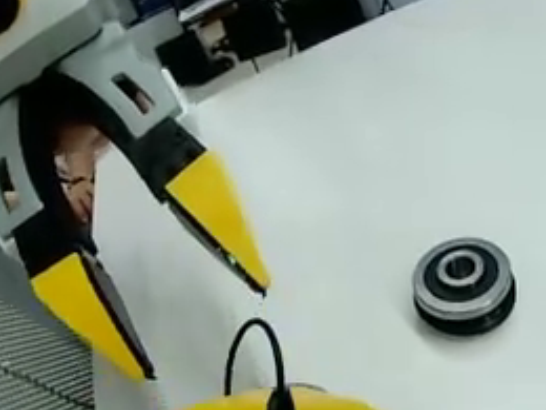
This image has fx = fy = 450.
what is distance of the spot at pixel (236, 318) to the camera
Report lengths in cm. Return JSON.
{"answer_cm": 22.5}

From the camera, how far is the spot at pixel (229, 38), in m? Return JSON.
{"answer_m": 3.547}

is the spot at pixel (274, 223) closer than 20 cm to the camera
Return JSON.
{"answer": false}

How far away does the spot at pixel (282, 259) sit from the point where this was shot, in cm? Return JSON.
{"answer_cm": 25.1}

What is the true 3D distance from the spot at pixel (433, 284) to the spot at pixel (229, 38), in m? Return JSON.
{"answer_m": 3.690}

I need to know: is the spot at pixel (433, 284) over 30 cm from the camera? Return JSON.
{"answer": false}

